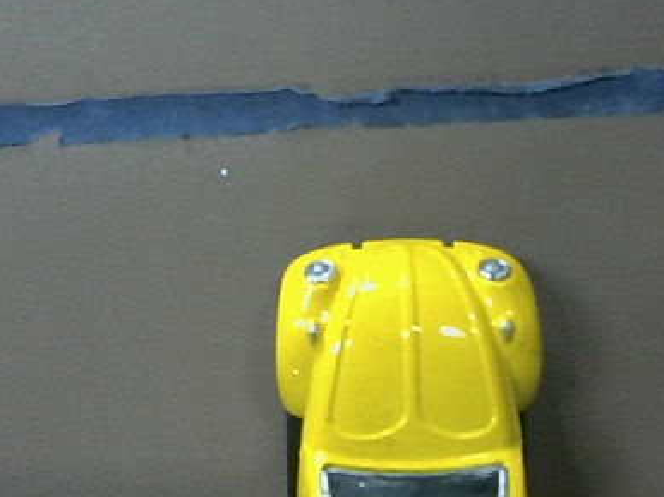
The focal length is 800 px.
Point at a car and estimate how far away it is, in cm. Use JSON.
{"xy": [410, 336], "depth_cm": 12.7}
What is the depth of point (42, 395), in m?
0.16
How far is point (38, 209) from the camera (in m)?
0.17
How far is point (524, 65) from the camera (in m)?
0.16
